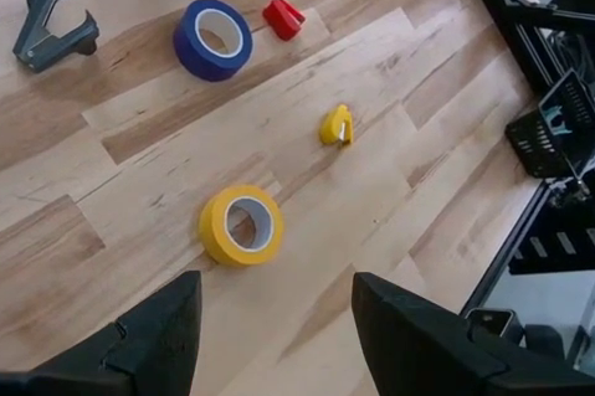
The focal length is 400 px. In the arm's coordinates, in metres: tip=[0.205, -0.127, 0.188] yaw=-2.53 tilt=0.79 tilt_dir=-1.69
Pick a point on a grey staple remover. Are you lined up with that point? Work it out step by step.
Grey staple remover: at (52, 51)
Where the gripper would land if lowered vertically: (93, 300)
Gap right in the picture ≈ -0.043 m
Gap up in the picture ≈ 0.167 m
Picture right, in the arm's axes = (cos(yaw), sin(yaw)) = (cos(-2.53), sin(-2.53)) = (-0.819, -0.574)
Picture up, in the arm's axes = (-sin(yaw), cos(yaw)) = (0.574, -0.819)
Move = gap right × picture right + gap up × picture up = -0.043 × (-0.819, -0.574) + 0.167 × (0.574, -0.819) = (0.131, -0.112) m
Target = tip + move = (0.205, -0.127) + (0.131, -0.112) = (0.336, -0.239) m
Length of the move = √(0.131² + (-0.112)²) = 0.172 m
Lined up (within 0.02 m)? 0.172 ≥ 0.02, so no
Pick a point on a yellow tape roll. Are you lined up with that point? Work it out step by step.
Yellow tape roll: at (243, 226)
Where the gripper would land if lowered vertically: (93, 300)
Gap right in the picture ≈ 0.112 m
Gap up in the picture ≈ 0.060 m
Picture right, in the arm's axes = (cos(yaw), sin(yaw)) = (cos(-2.53), sin(-2.53)) = (-0.819, -0.574)
Picture up, in the arm's axes = (-sin(yaw), cos(yaw)) = (0.574, -0.819)
Move = gap right × picture right + gap up × picture up = 0.112 × (-0.819, -0.574) + 0.060 × (0.574, -0.819) = (-0.057, -0.113) m
Target = tip + move = (0.205, -0.127) + (-0.057, -0.113) = (0.148, -0.240) m
Length of the move = √((-0.057)² + (-0.113)²) = 0.127 m
Lined up (within 0.02 m)? 0.127 ≥ 0.02, so no
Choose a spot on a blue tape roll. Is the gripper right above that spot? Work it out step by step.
Blue tape roll: at (211, 38)
Where the gripper would land if lowered vertically: (93, 300)
Gap right in the picture ≈ 0.083 m
Gap up in the picture ≈ 0.228 m
Picture right, in the arm's axes = (cos(yaw), sin(yaw)) = (cos(-2.53), sin(-2.53)) = (-0.819, -0.574)
Picture up, in the arm's axes = (-sin(yaw), cos(yaw)) = (0.574, -0.819)
Move = gap right × picture right + gap up × picture up = 0.083 × (-0.819, -0.574) + 0.228 × (0.574, -0.819) = (0.063, -0.234) m
Target = tip + move = (0.205, -0.127) + (0.063, -0.234) = (0.268, -0.361) m
Length of the move = √(0.063² + (-0.234)²) = 0.242 m
Lined up (within 0.02 m)? 0.242 ≥ 0.02, so no
